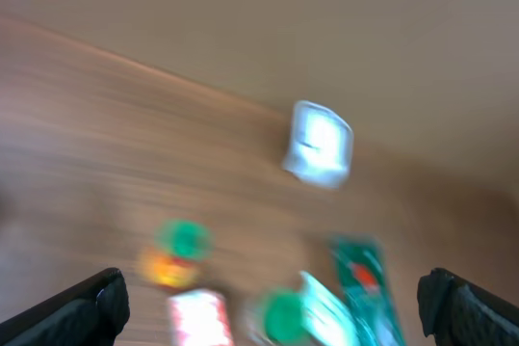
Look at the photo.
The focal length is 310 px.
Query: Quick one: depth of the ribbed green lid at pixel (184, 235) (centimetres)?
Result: 48.3
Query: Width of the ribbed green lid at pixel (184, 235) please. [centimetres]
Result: 7.7
